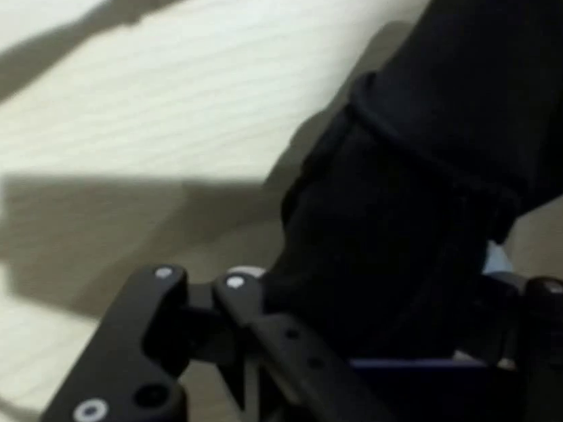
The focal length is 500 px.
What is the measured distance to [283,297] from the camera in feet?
0.40

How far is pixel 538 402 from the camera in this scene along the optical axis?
0.08 m

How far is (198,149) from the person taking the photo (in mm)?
163

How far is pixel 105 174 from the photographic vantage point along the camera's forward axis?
0.522ft

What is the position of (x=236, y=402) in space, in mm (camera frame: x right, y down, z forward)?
(-11, 47, 122)

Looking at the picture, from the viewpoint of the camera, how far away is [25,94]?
0.15 metres

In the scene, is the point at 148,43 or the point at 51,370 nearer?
the point at 148,43

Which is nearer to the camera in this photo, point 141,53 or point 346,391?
point 346,391

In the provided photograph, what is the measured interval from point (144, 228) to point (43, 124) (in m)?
0.05

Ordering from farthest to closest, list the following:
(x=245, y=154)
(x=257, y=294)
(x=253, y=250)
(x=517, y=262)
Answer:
(x=517, y=262), (x=245, y=154), (x=253, y=250), (x=257, y=294)

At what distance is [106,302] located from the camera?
0.571ft

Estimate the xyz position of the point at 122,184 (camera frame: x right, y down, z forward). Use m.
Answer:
(-0.052, -0.009, 0.161)

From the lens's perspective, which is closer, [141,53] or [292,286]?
[292,286]

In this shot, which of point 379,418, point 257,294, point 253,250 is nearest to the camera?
point 379,418

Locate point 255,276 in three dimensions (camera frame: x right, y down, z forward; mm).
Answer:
(-7, 17, 129)

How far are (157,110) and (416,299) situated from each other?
0.10 m

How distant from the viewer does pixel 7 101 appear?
5.72 inches

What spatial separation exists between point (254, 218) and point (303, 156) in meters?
0.03

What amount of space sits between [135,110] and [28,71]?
32mm

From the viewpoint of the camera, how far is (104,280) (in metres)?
0.17

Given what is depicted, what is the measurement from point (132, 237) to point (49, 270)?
0.03 metres

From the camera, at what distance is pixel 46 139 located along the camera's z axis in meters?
0.15
